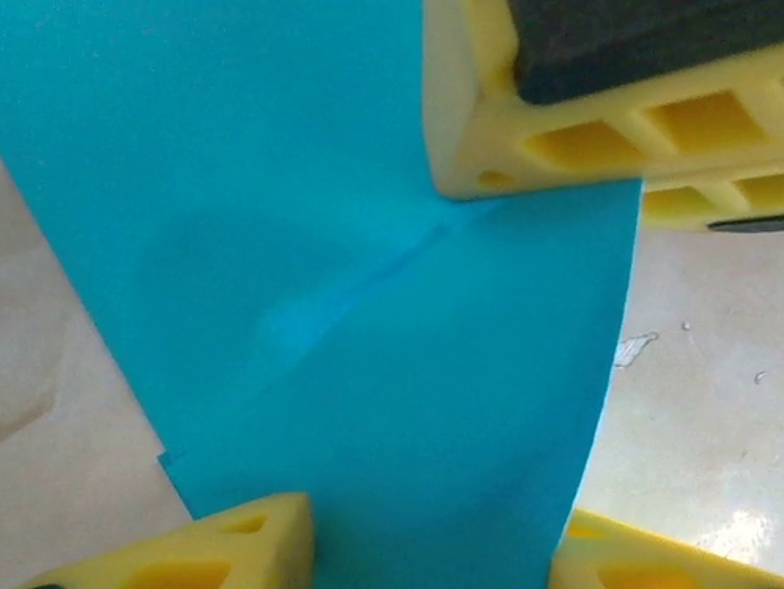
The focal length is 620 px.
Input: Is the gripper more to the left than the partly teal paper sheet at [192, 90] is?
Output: No.
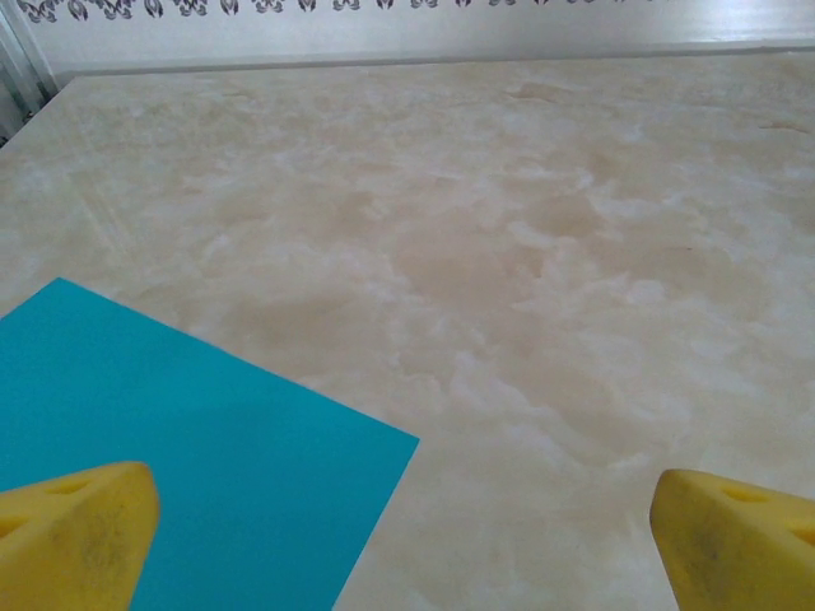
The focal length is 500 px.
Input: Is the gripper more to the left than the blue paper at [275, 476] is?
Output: No.
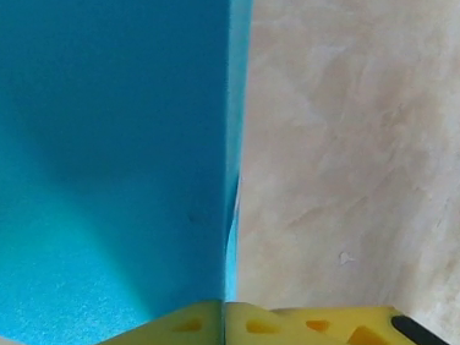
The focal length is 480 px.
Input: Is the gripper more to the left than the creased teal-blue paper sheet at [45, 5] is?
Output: No.
